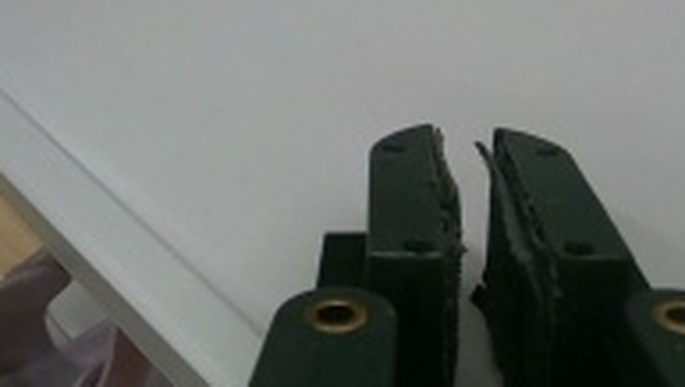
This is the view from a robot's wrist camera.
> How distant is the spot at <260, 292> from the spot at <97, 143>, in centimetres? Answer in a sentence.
As the crow flies, the spot at <97, 143> to the spot at <260, 292> is 5.4 cm.
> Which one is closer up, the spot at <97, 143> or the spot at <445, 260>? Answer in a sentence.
Between the spot at <97, 143> and the spot at <445, 260>, the one that comes first in depth is the spot at <445, 260>.
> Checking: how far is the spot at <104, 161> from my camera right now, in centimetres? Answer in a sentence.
Looking through the camera, the spot at <104, 161> is about 13.0 cm away.
